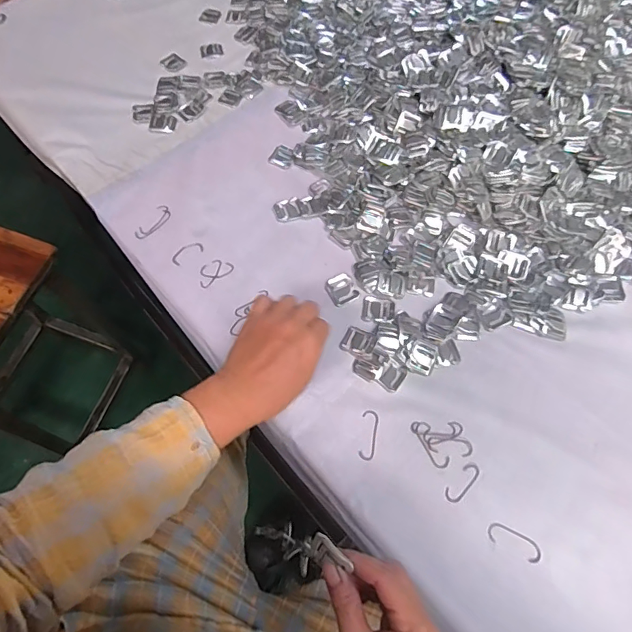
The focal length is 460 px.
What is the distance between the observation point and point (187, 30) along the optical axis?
68.6 cm

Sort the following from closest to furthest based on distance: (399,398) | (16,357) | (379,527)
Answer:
(379,527) → (399,398) → (16,357)

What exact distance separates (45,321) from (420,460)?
1058 millimetres

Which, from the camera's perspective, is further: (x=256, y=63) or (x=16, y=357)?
(x=16, y=357)

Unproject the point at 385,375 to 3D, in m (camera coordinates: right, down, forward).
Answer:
(0.071, 0.061, 0.488)

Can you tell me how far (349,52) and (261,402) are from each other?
55.0 centimetres

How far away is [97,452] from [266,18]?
2.251 ft

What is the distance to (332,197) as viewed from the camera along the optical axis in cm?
57.3

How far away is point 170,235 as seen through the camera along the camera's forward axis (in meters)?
0.54

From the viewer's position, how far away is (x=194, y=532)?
0.54m

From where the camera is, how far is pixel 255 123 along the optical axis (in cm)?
62.1

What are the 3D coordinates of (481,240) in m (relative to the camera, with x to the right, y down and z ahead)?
(0.194, -0.091, 0.558)

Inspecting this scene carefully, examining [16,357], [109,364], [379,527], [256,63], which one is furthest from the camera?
[109,364]

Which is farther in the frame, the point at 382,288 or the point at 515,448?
the point at 382,288

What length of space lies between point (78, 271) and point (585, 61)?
116.7cm

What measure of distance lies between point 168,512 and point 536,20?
749 millimetres

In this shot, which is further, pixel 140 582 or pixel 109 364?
pixel 109 364

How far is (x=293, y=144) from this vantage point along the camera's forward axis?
607 mm

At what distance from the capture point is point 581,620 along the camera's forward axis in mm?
422

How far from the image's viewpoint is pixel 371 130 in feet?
1.95

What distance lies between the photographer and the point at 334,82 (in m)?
0.64

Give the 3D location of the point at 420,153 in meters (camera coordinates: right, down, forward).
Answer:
(0.128, -0.204, 0.576)

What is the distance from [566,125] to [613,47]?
195mm
